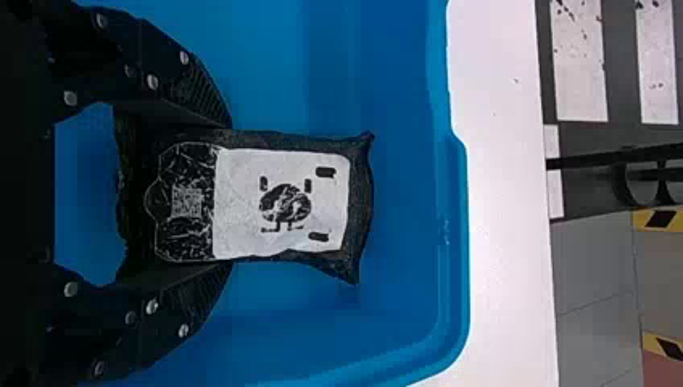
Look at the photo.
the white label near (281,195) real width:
7.1 cm.
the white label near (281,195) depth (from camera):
18.1 cm.
